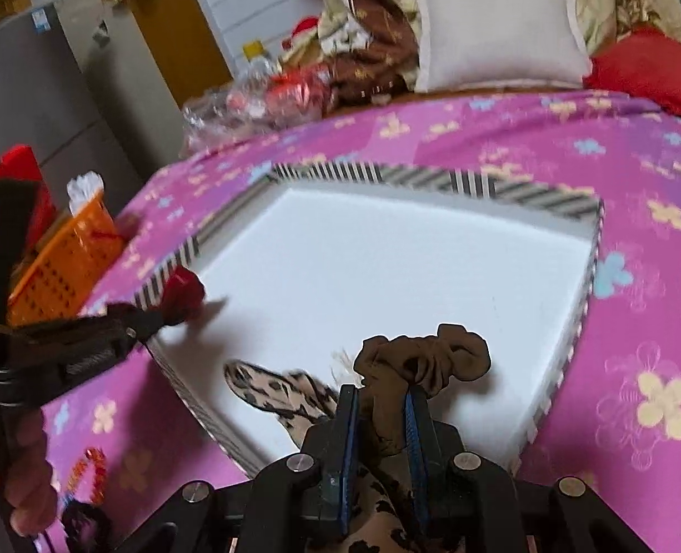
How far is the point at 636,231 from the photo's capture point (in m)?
0.18

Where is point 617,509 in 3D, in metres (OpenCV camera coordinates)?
(0.114, 0.096, 0.082)

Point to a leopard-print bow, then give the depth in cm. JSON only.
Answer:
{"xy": [282, 387], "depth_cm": 14.6}

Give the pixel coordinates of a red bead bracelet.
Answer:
(88, 470)

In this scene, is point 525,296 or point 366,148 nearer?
point 525,296

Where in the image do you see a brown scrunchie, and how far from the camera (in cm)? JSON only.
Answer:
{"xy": [426, 353], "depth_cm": 12.1}

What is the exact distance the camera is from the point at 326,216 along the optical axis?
1.052ft

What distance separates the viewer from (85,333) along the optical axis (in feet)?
0.47

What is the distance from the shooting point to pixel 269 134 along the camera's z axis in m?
0.73

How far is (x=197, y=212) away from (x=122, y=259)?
174mm

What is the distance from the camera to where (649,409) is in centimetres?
10.4

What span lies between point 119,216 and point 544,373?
0.78 meters

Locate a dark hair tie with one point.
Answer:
(82, 526)

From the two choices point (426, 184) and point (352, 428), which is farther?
point (426, 184)

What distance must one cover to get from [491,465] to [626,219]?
24.0cm

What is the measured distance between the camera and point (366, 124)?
1.683 ft

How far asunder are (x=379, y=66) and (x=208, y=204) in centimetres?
49.6

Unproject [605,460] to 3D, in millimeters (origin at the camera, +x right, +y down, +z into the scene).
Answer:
(116, 79, 101)

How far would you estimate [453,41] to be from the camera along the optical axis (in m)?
0.62

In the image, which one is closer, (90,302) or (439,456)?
(439,456)

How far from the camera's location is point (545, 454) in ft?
0.38
